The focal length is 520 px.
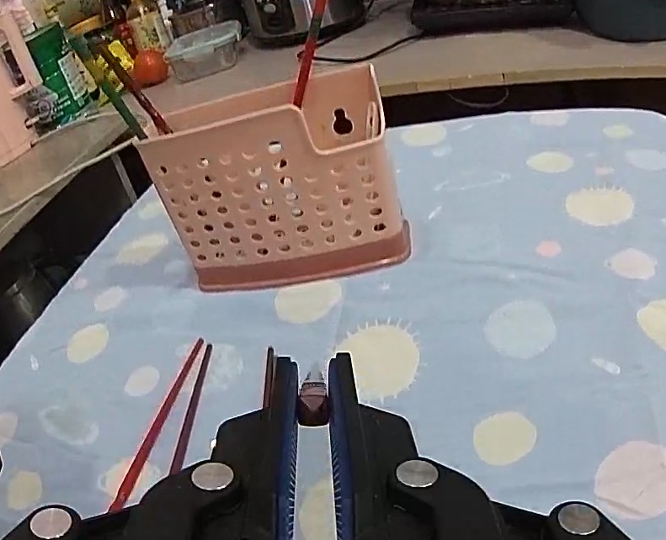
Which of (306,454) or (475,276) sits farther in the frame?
(475,276)

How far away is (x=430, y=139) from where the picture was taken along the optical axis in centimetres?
57.5

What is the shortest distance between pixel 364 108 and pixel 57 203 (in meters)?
0.650

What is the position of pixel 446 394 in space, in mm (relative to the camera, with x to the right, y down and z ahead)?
(68, 75, 300)

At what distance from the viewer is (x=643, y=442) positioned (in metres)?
0.232

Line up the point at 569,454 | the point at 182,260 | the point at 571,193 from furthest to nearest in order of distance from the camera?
the point at 182,260 → the point at 571,193 → the point at 569,454

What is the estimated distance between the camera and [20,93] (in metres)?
0.736

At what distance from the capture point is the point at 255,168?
0.371m

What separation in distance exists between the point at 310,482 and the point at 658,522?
189mm

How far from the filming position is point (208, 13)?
1.083 m

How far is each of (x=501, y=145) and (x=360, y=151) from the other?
23.5cm

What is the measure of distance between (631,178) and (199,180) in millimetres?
378

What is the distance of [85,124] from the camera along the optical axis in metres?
0.791

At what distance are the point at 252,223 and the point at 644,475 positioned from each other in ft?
1.054

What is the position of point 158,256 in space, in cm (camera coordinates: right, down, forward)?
(-17.9, -1.3, 51.8)

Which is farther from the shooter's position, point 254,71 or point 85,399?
point 254,71

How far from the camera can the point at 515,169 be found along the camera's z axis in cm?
47.9

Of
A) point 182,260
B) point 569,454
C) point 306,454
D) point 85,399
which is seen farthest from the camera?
point 182,260

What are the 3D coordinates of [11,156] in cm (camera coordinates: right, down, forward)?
(-54.7, -19.0, 75.3)

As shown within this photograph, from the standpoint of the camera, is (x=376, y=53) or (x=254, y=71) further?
(x=254, y=71)

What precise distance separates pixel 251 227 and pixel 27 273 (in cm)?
49.7

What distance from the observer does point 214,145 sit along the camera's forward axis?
357 mm

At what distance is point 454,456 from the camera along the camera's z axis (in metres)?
0.266
